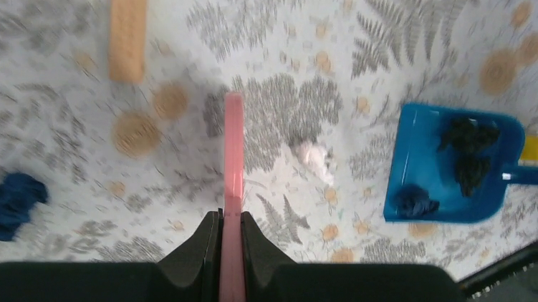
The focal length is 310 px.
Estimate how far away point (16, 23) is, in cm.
22.7
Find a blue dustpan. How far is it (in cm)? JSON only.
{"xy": [423, 167], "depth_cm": 32.6}
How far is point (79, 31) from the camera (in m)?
0.236
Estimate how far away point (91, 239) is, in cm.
28.5
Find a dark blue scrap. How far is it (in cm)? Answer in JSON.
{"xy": [5, 203], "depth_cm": 24.4}
